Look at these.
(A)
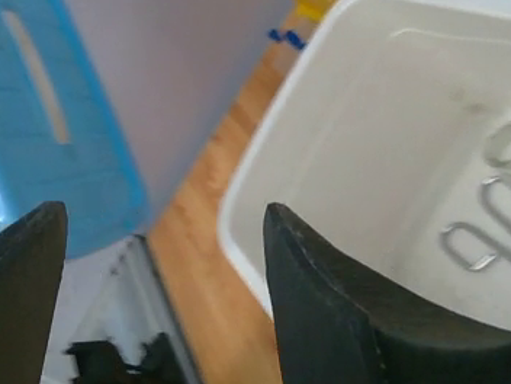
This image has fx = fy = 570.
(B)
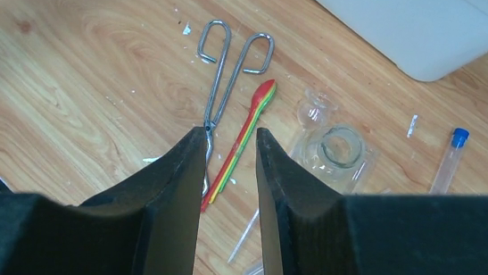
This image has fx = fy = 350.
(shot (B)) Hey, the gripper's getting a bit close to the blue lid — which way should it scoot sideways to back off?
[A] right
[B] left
[B]
